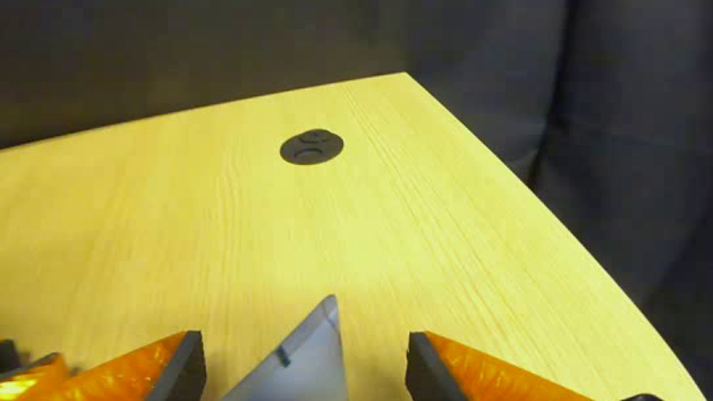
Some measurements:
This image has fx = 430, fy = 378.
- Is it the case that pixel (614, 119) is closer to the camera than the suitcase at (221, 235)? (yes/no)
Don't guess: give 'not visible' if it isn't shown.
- not visible
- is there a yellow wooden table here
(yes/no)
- Yes.
